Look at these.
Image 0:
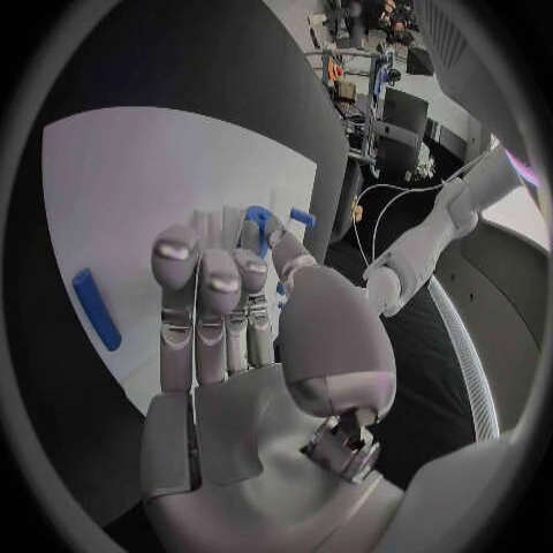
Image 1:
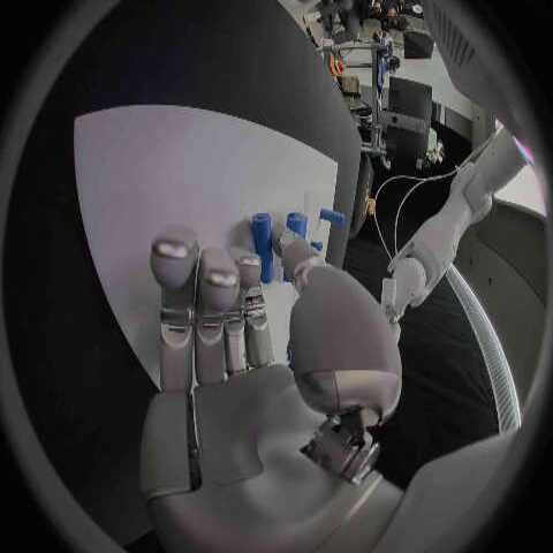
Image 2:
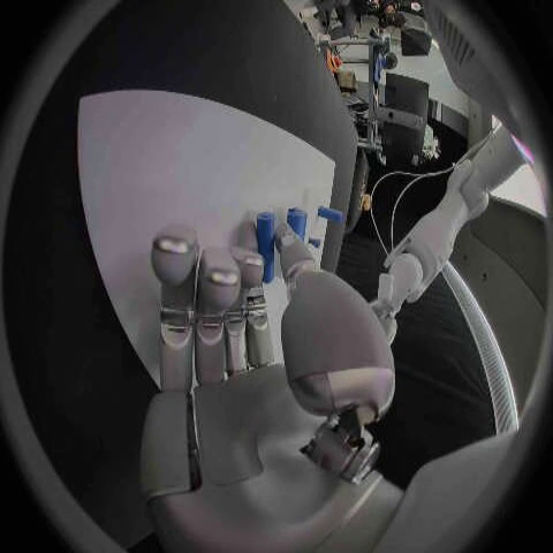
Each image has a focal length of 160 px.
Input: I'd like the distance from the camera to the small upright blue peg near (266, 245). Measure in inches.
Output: 5.5
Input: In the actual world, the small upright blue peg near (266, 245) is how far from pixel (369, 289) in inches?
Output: 61.7
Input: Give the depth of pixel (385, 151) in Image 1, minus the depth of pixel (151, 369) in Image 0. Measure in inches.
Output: 26.3
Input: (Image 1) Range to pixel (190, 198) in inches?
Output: 3.6
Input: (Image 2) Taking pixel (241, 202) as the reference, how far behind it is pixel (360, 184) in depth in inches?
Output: 41.1
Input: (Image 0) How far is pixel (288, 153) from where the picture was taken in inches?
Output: 8.3
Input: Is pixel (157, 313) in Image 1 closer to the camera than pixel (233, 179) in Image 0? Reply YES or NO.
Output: YES.
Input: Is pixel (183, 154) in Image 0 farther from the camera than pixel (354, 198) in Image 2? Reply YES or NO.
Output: NO.
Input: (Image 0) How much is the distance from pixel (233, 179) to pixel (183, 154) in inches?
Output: 2.3
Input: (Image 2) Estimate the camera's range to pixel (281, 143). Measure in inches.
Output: 5.6
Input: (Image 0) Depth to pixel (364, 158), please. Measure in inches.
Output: 34.6
